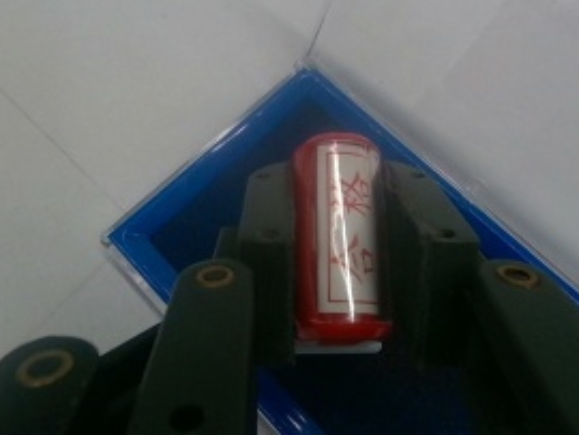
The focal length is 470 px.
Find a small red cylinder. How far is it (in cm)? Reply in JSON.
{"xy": [337, 159], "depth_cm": 10.4}
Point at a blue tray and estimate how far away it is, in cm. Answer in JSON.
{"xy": [348, 393], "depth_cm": 12.0}
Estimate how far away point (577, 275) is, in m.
0.148
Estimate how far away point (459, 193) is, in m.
0.141
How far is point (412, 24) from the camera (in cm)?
17.9
